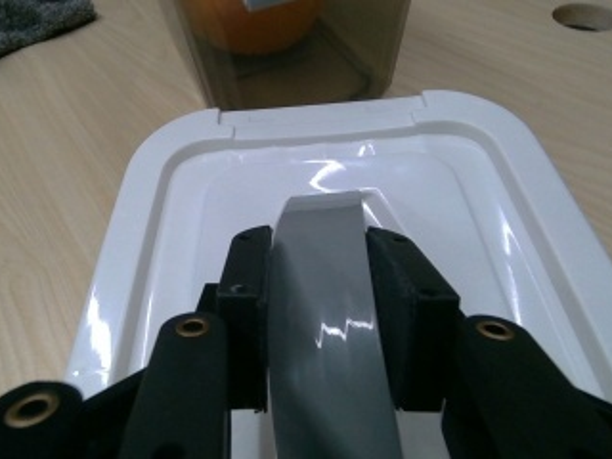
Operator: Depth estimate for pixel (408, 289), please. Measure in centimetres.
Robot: 7.2
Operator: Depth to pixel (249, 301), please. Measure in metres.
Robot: 0.068
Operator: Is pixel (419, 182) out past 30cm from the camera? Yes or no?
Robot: no
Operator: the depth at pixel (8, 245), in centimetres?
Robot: 22.2
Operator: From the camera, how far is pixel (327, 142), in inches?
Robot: 6.9
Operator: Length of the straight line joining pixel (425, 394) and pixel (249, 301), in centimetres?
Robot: 3.4
